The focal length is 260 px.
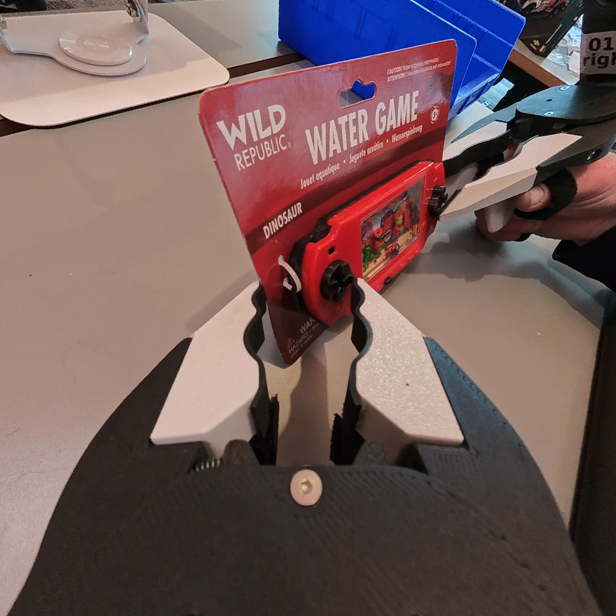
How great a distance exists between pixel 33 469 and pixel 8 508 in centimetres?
1.6

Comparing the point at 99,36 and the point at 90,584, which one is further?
the point at 99,36

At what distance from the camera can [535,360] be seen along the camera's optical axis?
23.3 centimetres

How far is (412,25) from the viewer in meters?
0.28

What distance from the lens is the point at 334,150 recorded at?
0.12 meters

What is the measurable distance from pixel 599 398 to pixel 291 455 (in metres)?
0.27

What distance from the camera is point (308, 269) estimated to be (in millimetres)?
128

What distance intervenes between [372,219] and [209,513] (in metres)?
0.14

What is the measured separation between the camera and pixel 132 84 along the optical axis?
26.3 cm

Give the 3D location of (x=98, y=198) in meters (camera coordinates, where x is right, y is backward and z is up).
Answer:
(-0.163, -0.201, 0.086)

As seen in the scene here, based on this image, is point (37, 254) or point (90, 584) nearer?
point (90, 584)

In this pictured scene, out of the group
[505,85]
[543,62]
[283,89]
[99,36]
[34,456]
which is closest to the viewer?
[283,89]

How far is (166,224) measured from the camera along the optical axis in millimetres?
205

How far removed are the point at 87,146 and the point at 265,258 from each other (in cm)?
22.7

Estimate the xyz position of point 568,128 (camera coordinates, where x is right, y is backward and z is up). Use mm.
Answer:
(195, -193, 134)

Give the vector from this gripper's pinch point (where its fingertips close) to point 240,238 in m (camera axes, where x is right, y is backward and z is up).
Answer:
(-0.056, -0.064, 0.043)

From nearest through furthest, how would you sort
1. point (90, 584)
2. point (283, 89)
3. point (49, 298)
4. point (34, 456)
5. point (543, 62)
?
point (90, 584) → point (283, 89) → point (34, 456) → point (49, 298) → point (543, 62)

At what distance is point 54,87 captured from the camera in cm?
23.6

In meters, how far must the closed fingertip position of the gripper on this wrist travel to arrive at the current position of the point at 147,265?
0.12

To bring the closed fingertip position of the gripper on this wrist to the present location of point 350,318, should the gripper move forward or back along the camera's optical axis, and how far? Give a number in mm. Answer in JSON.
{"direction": "forward", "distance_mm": 56}

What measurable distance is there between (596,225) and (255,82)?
1.043ft

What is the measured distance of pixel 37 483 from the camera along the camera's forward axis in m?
0.12

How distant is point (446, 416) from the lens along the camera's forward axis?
0.07 m

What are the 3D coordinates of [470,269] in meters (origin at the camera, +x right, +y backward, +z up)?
(0.167, -0.266, 0.040)

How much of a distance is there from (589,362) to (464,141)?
238 mm

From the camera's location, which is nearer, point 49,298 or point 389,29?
point 49,298

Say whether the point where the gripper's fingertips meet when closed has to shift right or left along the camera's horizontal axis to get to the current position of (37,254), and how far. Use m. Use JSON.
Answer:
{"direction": "left", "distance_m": 0.180}
